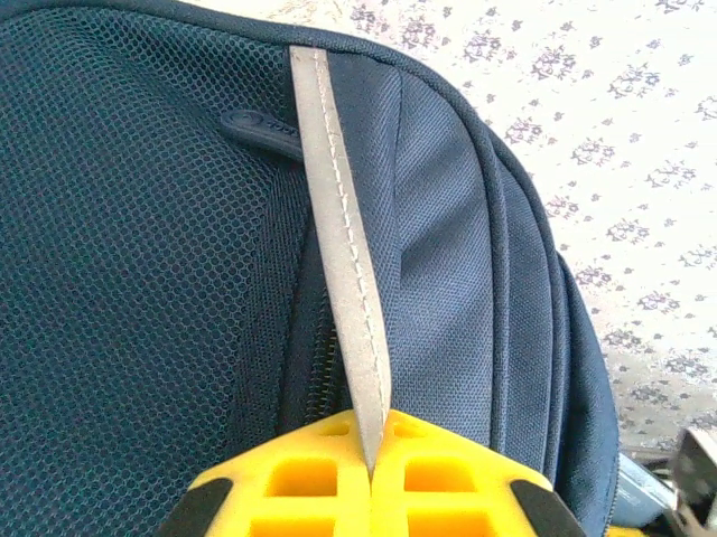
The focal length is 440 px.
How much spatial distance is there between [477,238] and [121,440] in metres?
0.10

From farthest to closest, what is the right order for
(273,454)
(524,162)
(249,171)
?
(524,162) → (249,171) → (273,454)

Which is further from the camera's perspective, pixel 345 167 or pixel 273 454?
pixel 345 167

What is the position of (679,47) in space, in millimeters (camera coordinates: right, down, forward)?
(313, -220, 431)

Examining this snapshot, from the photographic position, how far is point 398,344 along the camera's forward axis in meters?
0.10

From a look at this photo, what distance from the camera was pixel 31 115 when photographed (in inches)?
4.67

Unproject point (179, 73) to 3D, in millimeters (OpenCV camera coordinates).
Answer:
(-52, -55, 122)

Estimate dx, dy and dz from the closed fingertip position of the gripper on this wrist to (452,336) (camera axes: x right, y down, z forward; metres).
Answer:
(0.022, -0.018, 0.022)

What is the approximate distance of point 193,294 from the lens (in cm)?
10.7

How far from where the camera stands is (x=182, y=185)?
0.371 feet

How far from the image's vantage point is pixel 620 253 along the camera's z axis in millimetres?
582

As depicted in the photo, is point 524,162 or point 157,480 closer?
point 157,480

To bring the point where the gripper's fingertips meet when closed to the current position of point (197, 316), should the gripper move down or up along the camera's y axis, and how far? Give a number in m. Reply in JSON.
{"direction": "up", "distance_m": 0.024}

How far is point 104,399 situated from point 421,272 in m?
0.08

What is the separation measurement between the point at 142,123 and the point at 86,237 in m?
0.03

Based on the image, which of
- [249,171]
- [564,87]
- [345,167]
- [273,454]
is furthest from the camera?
[564,87]

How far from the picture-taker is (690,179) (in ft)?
1.61

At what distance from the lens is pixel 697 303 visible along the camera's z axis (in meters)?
0.56

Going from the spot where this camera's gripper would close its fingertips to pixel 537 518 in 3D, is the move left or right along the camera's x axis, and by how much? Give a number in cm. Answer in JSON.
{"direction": "right", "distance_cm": 2.0}

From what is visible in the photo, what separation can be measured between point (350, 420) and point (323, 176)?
0.05 meters

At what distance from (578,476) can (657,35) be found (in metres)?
0.47

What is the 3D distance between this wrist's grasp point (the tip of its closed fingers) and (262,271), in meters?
0.05

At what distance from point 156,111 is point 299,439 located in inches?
3.81

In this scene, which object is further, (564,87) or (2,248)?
(564,87)

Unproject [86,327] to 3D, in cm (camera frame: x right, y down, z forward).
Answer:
(-6.7, 1.4, 10.5)

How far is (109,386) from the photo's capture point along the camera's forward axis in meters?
0.10

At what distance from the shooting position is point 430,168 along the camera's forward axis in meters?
0.12
